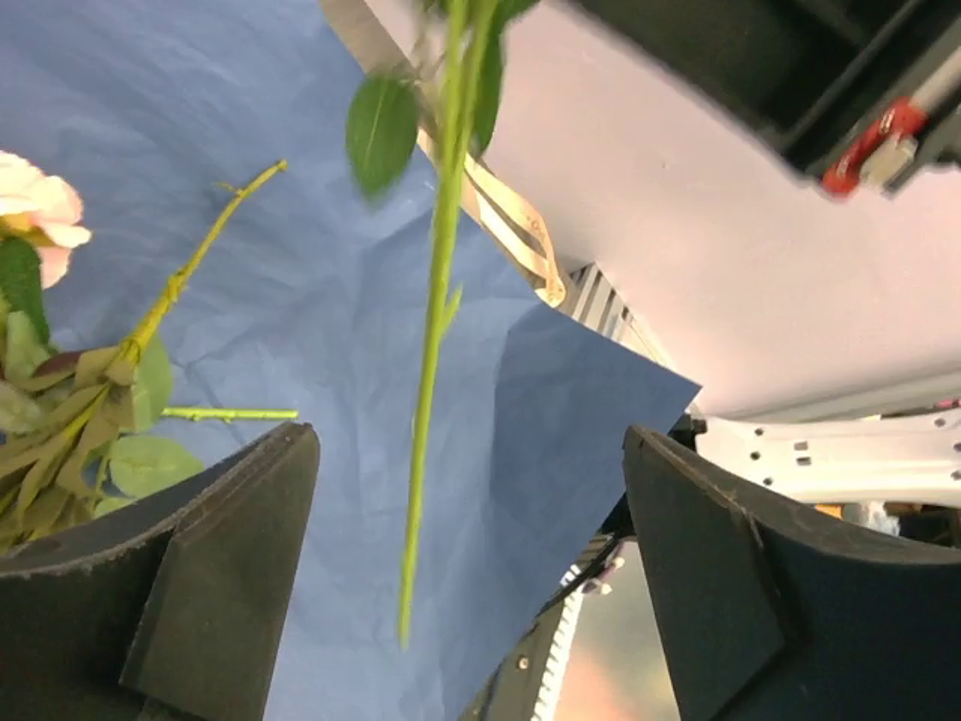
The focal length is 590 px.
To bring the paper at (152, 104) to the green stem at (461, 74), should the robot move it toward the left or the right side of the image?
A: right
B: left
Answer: A
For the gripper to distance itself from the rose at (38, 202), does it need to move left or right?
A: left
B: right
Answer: B
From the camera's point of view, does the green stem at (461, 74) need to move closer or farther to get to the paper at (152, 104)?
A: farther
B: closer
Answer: A
